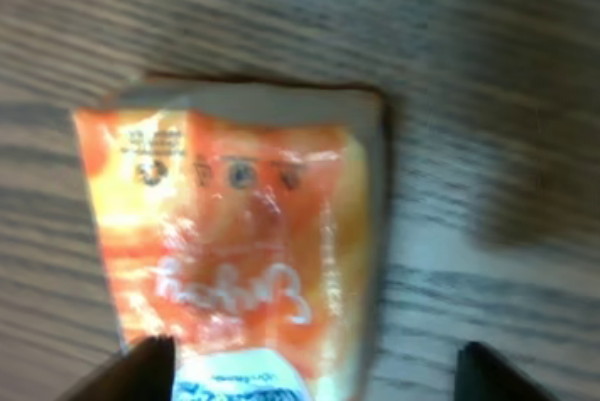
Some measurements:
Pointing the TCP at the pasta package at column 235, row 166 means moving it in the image up.
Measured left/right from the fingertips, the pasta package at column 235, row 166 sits 1.3 cm to the left.
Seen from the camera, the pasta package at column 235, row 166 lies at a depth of 8.9 cm.
